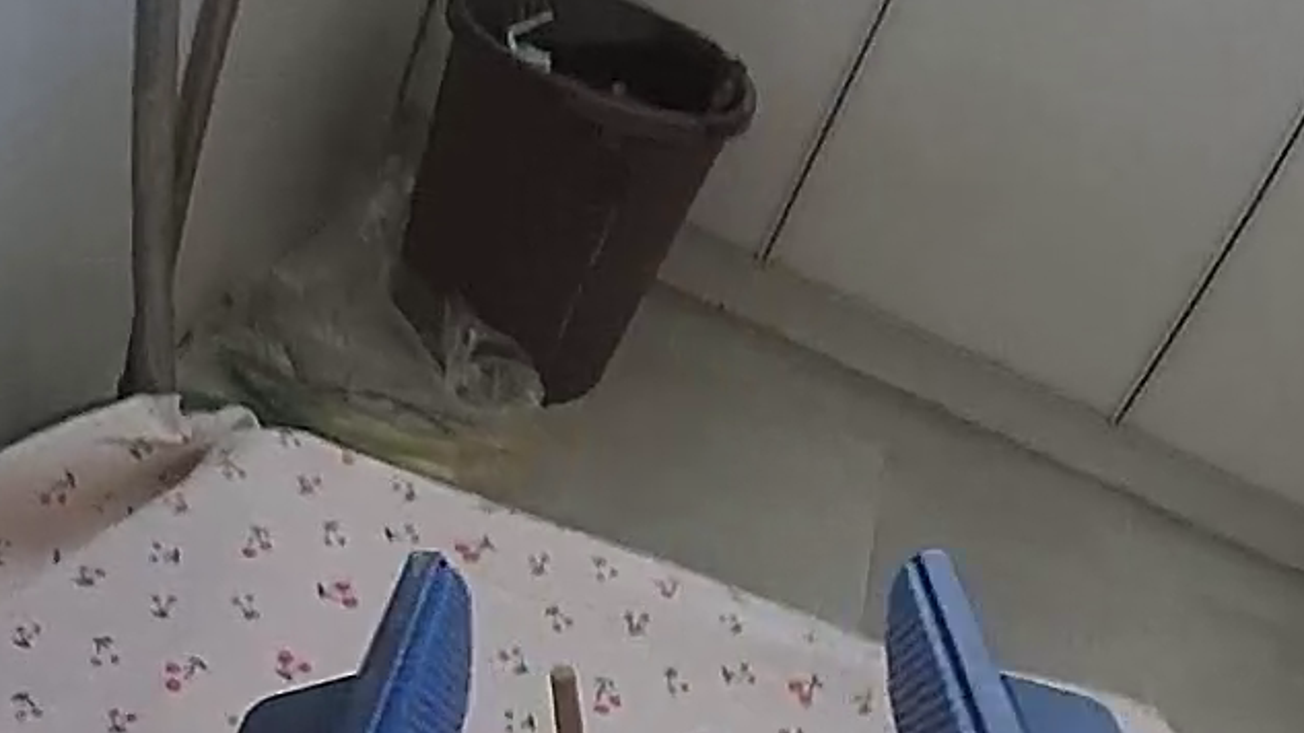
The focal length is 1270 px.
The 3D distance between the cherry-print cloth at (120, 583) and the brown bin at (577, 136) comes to 55 centimetres.
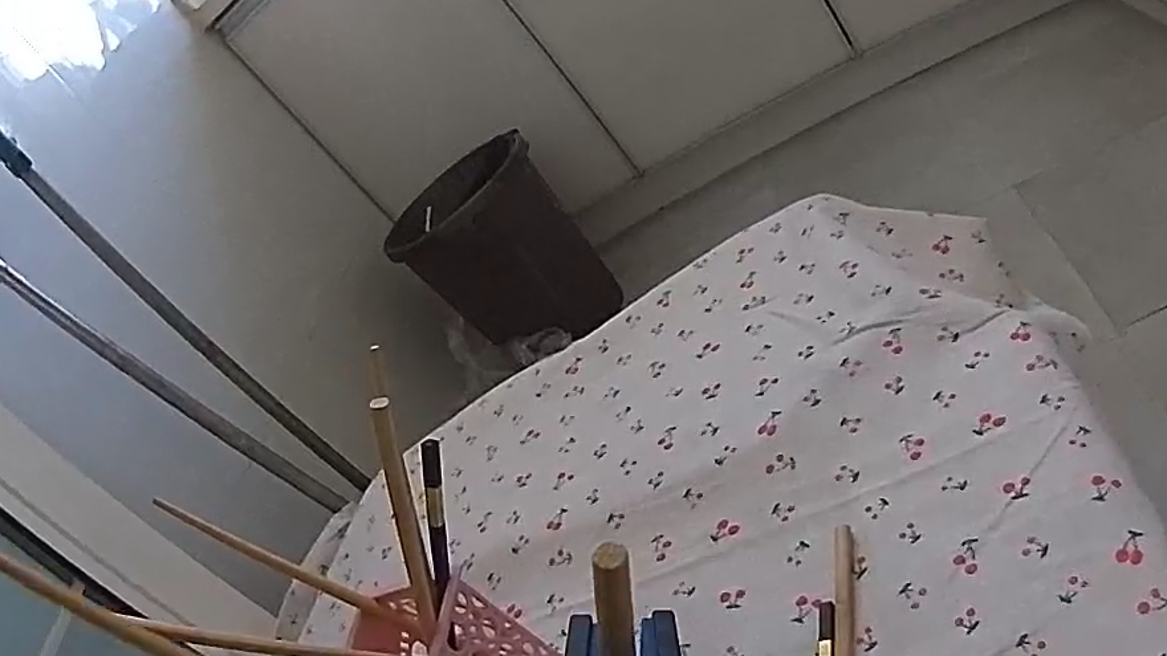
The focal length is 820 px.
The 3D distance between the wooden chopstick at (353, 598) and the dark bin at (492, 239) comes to 76 centimetres.
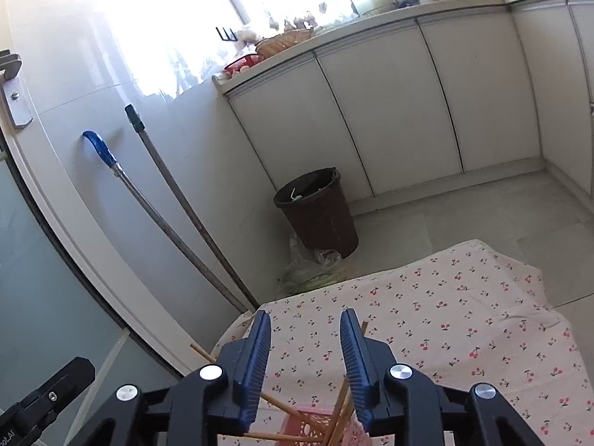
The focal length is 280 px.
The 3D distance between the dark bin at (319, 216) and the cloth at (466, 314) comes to 67 centimetres.
